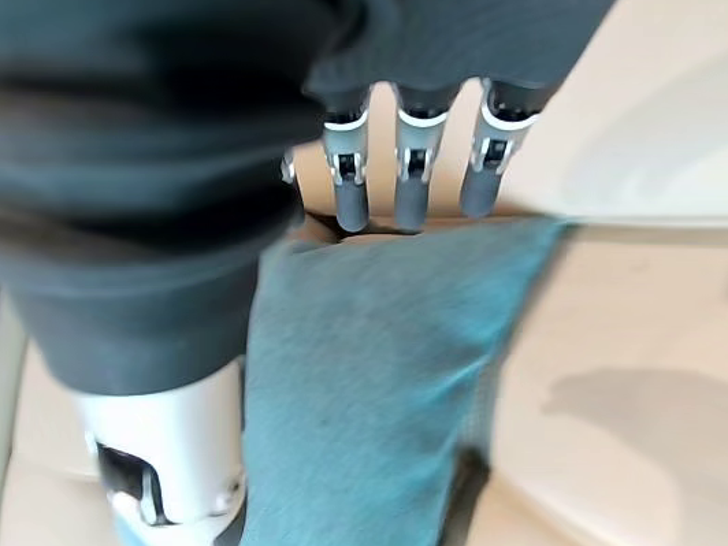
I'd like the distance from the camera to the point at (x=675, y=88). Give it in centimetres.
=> 19.1 centimetres, roughly.
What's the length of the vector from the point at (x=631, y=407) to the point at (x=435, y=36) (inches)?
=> About 10.4 inches, straight-line.
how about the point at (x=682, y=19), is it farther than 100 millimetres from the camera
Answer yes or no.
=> Yes.
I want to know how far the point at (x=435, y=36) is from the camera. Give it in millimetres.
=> I'd estimate 68 millimetres.
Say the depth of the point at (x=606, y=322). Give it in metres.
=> Somewhere near 0.277 metres.
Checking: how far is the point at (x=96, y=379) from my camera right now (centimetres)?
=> That's 5.9 centimetres.
